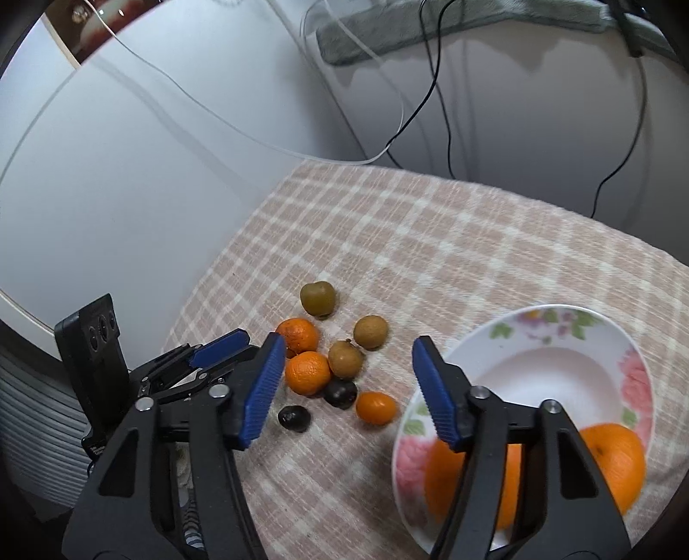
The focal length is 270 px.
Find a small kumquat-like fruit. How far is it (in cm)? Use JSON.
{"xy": [376, 406], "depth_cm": 16.4}
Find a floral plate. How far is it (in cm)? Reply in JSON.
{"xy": [560, 318], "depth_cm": 12.5}
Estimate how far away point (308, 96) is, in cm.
40.5
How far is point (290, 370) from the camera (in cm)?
19.3
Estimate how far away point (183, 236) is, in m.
0.34
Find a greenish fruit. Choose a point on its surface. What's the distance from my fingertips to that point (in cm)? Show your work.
Where the fingertips would meet: pixel (348, 345), depth ≈ 12.9 cm
Greenish fruit: pixel (318, 298), depth ≈ 23.4 cm
Ahead = object depth - fingertip depth = 23.4 - 12.9 = 10.5 cm
Right of the fingertips ≈ -2.6 cm
Down from the fingertips ≈ -1.3 cm
Distance = sqrt(ahead^2 + right^2 + down^2) = sqrt(10.5^2 + (-2.6)^2 + (-1.3)^2) = 10.9 cm
